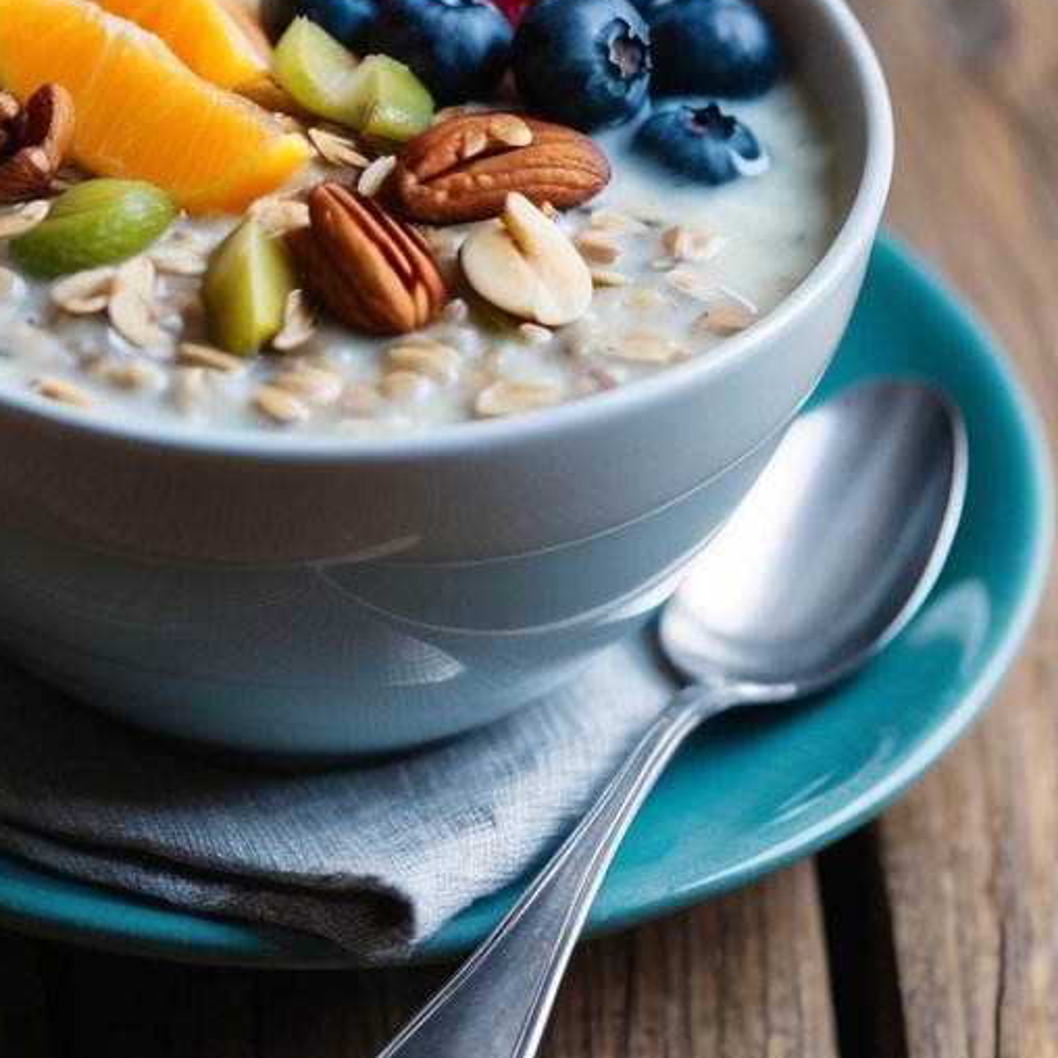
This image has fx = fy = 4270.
| physical length of the pecan half at x=494, y=167 | 2.6 cm |
